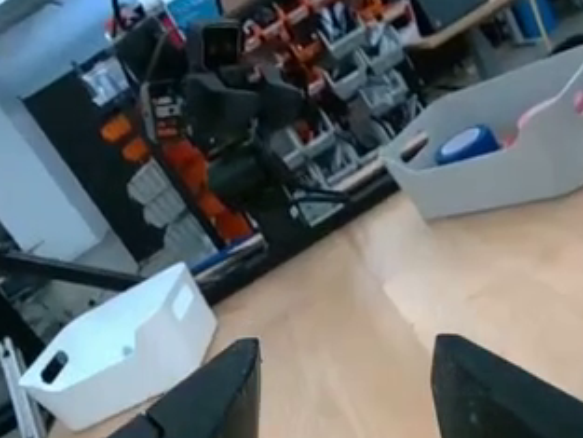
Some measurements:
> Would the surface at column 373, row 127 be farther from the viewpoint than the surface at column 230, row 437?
yes
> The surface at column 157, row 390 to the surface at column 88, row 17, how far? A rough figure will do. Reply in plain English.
Around 444 cm, point to point.
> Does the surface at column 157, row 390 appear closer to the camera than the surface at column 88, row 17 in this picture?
yes
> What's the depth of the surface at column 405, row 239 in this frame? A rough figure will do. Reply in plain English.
The depth is 62 cm.
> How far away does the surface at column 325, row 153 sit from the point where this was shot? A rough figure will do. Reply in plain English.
I'd say 238 cm.
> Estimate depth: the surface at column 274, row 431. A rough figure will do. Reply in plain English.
Looks like 44 cm.
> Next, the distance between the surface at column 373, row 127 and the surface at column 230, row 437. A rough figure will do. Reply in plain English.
My estimate is 245 cm.
